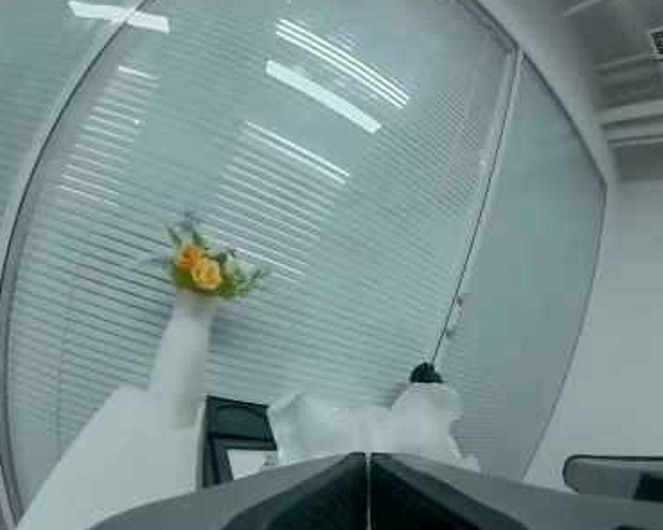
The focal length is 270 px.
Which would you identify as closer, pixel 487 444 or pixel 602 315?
pixel 487 444

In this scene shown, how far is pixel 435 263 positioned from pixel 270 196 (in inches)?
18.69

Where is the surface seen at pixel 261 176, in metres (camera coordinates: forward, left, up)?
(0.586, 0.150, 0.191)

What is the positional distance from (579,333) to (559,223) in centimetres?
67.6

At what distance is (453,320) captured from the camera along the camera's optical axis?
741 millimetres

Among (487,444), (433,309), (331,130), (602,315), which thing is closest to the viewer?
(331,130)

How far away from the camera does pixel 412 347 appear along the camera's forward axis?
71.2 cm

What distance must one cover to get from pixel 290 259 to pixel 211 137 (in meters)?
0.310

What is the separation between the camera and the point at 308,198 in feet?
2.035

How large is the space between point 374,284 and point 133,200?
563mm

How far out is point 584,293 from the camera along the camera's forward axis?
1140 millimetres

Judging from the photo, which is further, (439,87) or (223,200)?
(439,87)

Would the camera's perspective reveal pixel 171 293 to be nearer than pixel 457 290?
Yes

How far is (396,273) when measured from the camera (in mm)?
696

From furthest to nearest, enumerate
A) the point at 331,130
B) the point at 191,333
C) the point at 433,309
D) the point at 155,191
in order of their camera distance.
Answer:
the point at 433,309 → the point at 331,130 → the point at 155,191 → the point at 191,333

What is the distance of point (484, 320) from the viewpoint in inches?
31.83

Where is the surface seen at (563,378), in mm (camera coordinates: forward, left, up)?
(1068, -1259, -569)

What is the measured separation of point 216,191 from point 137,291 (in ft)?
0.836

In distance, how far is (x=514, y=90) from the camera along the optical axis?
2.931 ft

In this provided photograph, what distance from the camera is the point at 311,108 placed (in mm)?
625

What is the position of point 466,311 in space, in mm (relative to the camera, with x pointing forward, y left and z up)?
(777, -423, -137)

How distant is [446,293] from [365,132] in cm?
50.1

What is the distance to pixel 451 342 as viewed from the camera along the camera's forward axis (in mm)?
753
